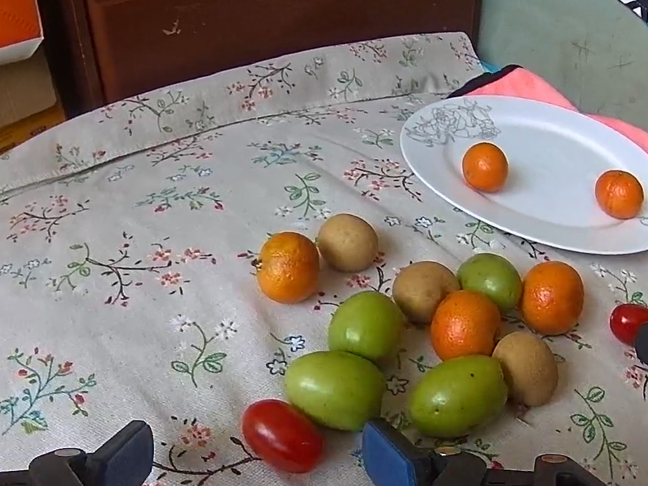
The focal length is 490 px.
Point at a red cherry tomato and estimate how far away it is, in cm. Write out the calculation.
Position in the image: (276, 430)
Endpoints: (245, 410), (318, 462)
Size in the image = √((318 − 245)² + (462 − 410)²) = 90 px
Physical size ≈ 3.0 cm
Depth = focal length × physical size ÷ size in the image = 490 × 3.0 ÷ 90 = 16.3 cm
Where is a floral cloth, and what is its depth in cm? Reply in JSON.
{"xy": [90, 264], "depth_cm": 25.0}
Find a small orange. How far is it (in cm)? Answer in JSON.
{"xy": [553, 288], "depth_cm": 17.8}
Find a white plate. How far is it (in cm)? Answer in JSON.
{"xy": [556, 149], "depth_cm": 30.3}
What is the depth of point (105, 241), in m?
0.262
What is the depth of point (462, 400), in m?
0.152
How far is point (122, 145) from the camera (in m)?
0.339
